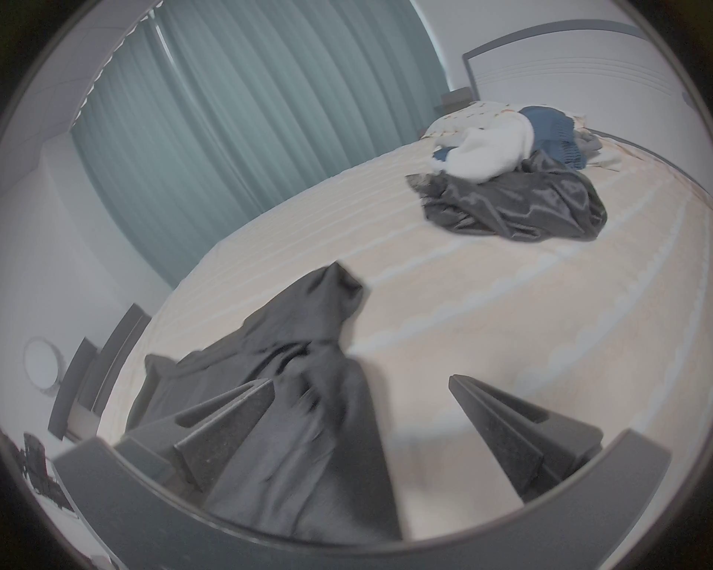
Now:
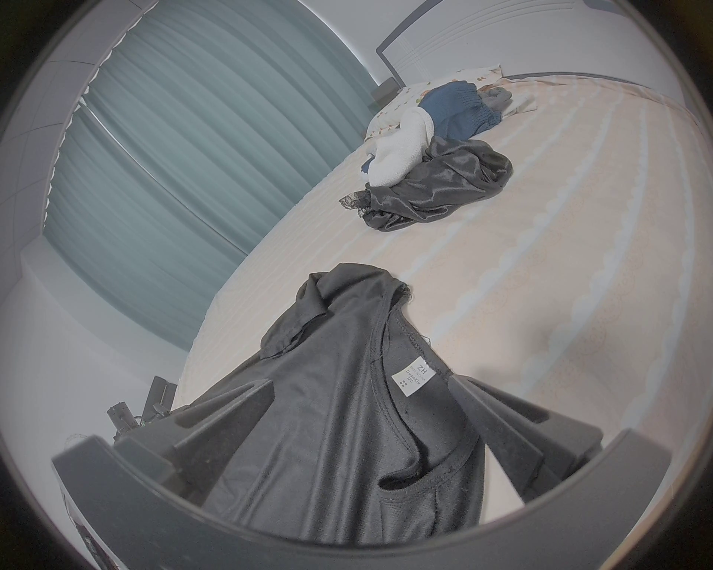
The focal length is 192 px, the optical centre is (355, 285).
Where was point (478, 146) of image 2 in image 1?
[585, 180]
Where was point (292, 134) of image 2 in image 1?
[349, 107]
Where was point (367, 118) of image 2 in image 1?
[430, 118]
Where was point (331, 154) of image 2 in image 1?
[381, 141]
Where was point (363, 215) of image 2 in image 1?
[426, 204]
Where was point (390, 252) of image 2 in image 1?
[458, 260]
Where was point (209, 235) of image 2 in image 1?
[231, 180]
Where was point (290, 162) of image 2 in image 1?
[338, 134]
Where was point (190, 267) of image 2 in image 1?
[201, 207]
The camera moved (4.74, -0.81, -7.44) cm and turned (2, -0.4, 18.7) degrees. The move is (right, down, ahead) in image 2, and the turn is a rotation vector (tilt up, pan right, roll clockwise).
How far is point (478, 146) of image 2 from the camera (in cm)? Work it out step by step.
Same point in image 1: (585, 180)
Lens distortion: too large to triangulate
Depth by eye: about 18.9 cm
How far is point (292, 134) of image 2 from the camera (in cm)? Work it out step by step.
Same point in image 1: (349, 107)
Lens distortion: too large to triangulate
Depth by eye: about 112.9 cm
